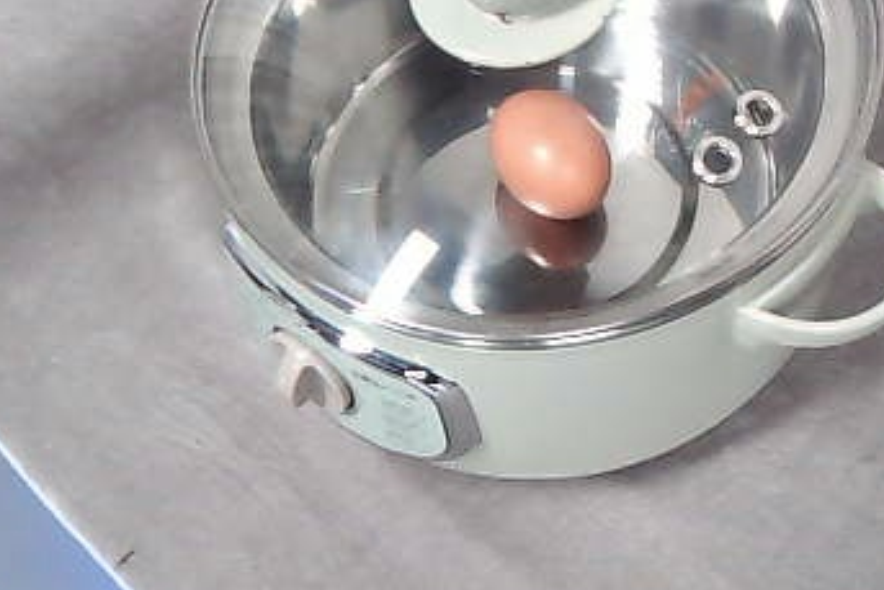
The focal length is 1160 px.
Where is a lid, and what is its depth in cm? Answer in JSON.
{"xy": [333, 63], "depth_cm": 50.3}
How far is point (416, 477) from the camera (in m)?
0.499
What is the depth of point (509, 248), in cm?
50.6
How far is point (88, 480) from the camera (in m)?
0.519
